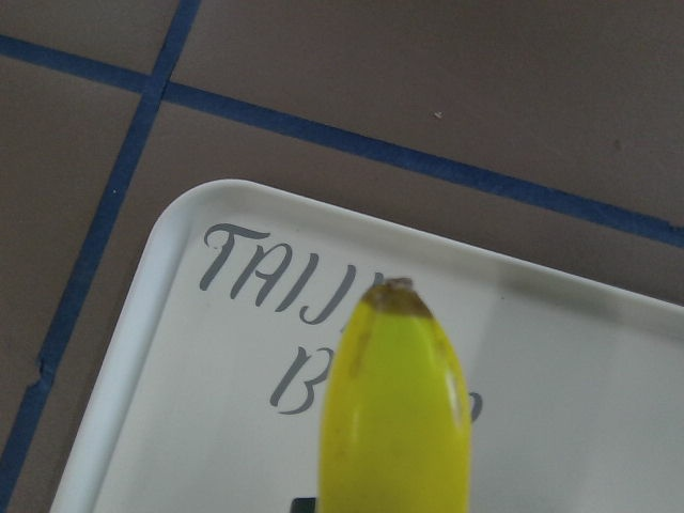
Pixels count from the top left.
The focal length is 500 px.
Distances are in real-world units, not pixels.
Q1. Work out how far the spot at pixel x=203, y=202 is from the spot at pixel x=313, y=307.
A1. 6.4 centimeters

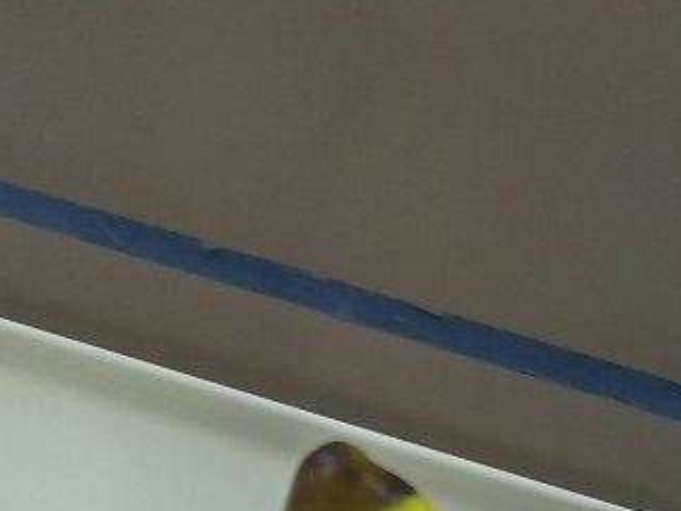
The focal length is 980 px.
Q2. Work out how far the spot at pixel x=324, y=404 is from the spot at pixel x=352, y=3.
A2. 11.7 centimeters

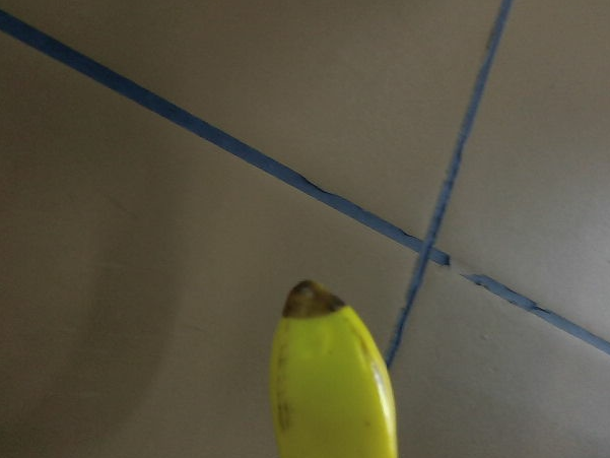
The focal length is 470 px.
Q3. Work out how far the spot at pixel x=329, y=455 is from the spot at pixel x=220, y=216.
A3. 19.3 centimeters

